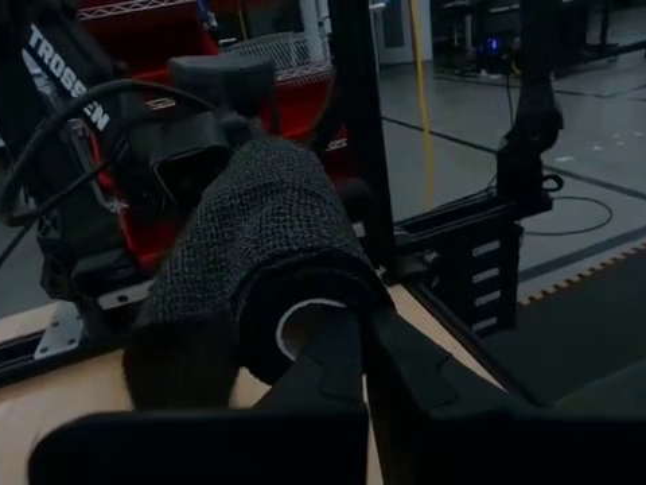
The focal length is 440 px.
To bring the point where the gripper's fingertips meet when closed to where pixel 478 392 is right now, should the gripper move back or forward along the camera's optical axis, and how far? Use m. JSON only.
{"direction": "back", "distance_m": 0.047}

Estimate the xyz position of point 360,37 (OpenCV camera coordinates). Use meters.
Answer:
(0.041, -0.226, 0.480)

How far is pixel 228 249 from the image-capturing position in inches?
4.88

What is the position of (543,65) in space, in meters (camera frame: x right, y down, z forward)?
(0.279, -0.224, 0.546)

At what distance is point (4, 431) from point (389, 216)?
0.494 m

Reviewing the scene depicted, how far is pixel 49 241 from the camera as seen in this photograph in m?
0.462

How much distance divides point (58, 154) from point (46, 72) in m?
0.101

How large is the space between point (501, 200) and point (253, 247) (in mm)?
632

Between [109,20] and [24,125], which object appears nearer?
[24,125]

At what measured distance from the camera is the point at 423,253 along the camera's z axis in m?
0.618

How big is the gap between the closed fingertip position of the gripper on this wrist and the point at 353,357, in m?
0.036

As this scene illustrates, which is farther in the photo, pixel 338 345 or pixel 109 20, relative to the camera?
pixel 109 20

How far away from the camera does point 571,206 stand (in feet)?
7.600

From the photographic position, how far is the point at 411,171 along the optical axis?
3.201 meters

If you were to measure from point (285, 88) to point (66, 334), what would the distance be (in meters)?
1.739

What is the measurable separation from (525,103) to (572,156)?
2.783m

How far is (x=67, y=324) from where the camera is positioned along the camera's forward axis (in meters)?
0.566

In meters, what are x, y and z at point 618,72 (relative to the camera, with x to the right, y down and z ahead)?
(3.175, -1.829, 4.609)

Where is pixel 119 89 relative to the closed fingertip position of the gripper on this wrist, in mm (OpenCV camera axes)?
(-176, -143, 244)

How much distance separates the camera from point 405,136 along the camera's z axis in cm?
406.1

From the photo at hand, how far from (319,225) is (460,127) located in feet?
13.859

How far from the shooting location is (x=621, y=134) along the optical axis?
316.1cm

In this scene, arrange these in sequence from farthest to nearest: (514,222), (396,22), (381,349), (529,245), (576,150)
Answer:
(396,22), (576,150), (529,245), (514,222), (381,349)

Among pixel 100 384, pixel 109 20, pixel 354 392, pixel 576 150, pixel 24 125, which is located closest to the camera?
pixel 354 392

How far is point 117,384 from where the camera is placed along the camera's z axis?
0.481 m

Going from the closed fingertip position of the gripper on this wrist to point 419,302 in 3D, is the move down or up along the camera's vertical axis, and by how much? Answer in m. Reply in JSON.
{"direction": "down", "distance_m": 0.051}

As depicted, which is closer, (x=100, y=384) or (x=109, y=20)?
(x=100, y=384)
